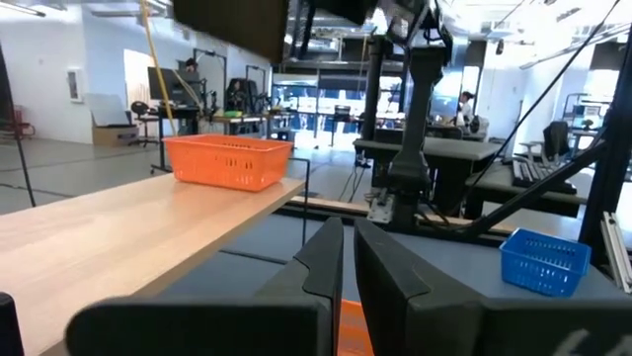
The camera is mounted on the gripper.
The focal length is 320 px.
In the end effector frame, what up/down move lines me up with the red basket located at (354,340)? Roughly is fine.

Down 0.23 m

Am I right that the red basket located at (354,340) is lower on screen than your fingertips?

Yes

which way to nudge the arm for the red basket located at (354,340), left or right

Right

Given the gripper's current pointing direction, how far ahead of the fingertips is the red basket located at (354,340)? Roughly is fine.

0.17 m

